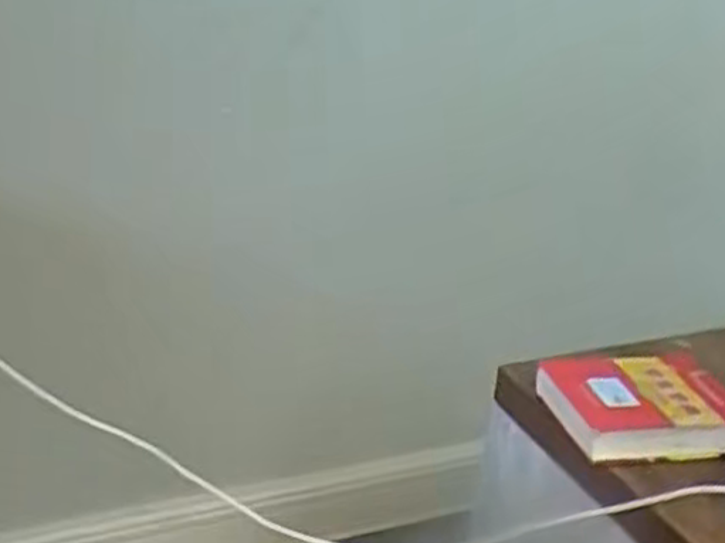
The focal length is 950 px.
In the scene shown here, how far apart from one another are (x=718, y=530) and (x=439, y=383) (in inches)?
16.87

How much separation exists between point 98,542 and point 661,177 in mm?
742

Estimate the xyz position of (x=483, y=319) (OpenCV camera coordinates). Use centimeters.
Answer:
(12.3, 4.9, 97.2)

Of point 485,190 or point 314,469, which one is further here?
point 314,469

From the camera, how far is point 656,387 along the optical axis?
2.610ft

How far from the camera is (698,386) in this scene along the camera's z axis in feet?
2.656

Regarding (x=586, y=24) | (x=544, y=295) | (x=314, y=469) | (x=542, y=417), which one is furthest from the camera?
(x=314, y=469)

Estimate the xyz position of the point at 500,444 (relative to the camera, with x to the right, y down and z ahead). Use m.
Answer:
(0.130, 0.164, 0.904)

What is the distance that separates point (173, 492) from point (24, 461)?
172 mm

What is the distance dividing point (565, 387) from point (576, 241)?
0.172 meters

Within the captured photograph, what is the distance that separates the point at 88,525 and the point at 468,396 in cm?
46.4

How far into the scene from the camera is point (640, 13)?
0.657 m

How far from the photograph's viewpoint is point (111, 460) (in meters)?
1.062

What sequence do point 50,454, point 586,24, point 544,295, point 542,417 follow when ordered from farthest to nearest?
point 50,454 → point 544,295 → point 542,417 → point 586,24

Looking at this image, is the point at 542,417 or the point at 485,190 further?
the point at 542,417

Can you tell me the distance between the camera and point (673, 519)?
68.9 centimetres

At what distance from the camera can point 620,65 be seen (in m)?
0.701

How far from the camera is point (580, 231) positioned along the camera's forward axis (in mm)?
910

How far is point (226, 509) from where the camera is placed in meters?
1.134

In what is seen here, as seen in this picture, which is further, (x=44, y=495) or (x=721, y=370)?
(x=44, y=495)

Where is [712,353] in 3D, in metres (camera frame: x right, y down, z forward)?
(0.352, 0.083, 0.964)

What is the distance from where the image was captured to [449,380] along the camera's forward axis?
42.43 inches

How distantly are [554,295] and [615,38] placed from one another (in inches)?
14.31
